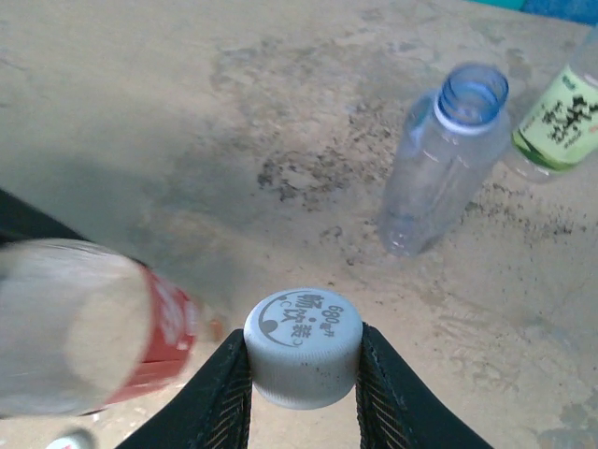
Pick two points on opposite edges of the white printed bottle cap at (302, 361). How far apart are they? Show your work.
Actual size: about 3.2 cm
Endpoints: (302, 288), (302, 410)
Apparent size = 410 - 288 = 122 px
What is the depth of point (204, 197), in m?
0.36
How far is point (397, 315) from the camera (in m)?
0.31
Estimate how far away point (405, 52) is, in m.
0.42
